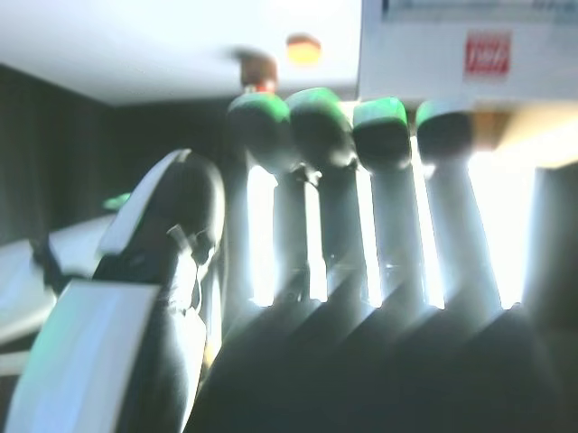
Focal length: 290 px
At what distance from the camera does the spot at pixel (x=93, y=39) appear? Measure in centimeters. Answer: 35.0 centimeters
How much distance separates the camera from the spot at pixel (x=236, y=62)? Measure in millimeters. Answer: 379 millimeters
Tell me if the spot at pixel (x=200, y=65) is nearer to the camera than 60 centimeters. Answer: yes
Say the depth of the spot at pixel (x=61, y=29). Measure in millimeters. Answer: 336 millimeters
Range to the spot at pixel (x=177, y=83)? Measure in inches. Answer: 17.3 inches
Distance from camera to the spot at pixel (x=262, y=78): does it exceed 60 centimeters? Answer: no
